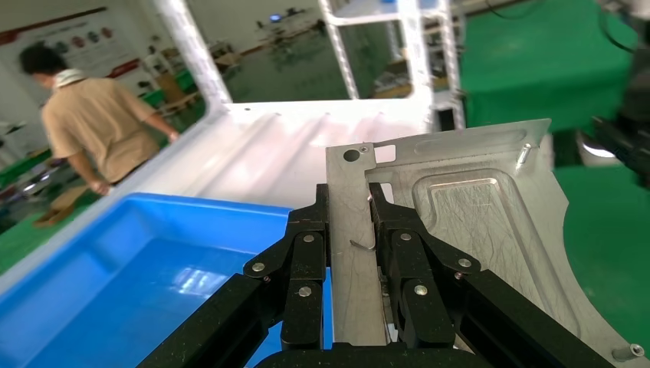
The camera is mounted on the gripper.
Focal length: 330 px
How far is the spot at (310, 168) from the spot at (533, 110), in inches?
approximately 43.1 inches
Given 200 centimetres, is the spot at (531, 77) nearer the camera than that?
yes
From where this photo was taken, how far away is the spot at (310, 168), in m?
approximately 0.536 metres
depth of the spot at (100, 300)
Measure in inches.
approximately 15.7 inches
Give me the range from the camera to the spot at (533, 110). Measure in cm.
approximately 123.4 centimetres
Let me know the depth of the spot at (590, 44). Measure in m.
approximately 1.239 metres
